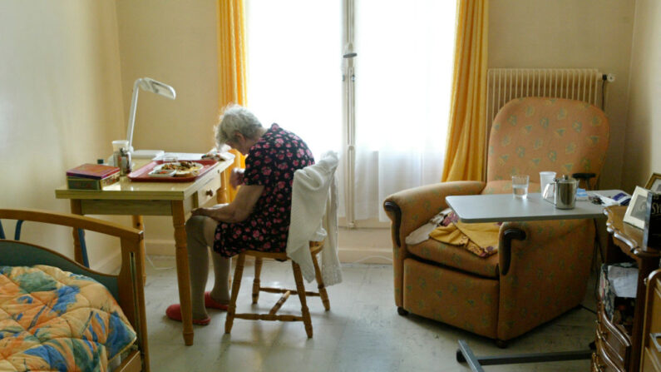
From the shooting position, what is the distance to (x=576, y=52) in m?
3.28

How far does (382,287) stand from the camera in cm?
329

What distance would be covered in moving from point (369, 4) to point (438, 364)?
200 cm

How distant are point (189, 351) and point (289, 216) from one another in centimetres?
74

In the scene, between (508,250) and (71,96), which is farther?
(71,96)

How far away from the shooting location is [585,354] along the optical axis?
2332 mm

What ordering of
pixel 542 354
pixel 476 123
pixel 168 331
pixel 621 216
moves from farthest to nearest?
pixel 476 123
pixel 168 331
pixel 542 354
pixel 621 216

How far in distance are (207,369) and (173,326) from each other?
48cm

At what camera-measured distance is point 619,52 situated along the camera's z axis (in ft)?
10.7

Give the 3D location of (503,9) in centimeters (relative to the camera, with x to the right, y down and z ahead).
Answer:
(97, -99, 330)

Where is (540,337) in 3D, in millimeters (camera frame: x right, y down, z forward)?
(953, 686, 2666)

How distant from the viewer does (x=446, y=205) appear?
3.01 meters

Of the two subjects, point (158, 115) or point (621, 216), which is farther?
point (158, 115)

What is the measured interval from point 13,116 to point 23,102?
10cm

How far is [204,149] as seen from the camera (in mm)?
3672

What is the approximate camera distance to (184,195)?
7.98 ft

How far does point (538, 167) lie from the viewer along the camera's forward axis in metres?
2.99

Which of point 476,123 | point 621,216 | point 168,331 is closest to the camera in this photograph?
point 621,216

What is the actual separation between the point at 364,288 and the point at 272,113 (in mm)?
1176

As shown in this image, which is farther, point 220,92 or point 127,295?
point 220,92

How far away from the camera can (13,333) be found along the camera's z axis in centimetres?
154

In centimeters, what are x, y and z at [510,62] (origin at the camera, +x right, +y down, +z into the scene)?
(103, -70, 335)

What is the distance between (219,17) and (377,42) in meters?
0.92
